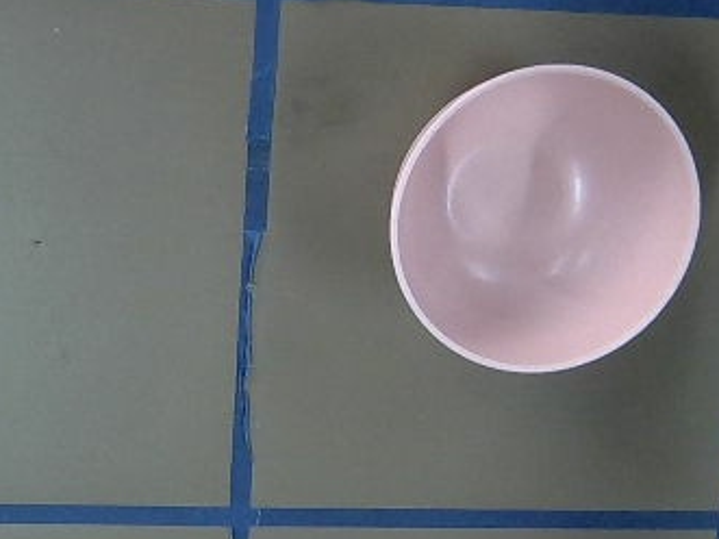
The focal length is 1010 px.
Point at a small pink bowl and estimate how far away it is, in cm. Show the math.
Position in the image: (548, 190)
Opposite edges: (545, 66), (545, 370)
Size in the image = 370 - 66 = 304 px
Actual size ≈ 11.8 cm
Distance = focal length * actual size / size in the image = 1010 * 11.8 / 304 = 39.2 cm
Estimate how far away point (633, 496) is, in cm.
47.9
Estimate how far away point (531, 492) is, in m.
0.47
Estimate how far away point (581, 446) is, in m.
0.47
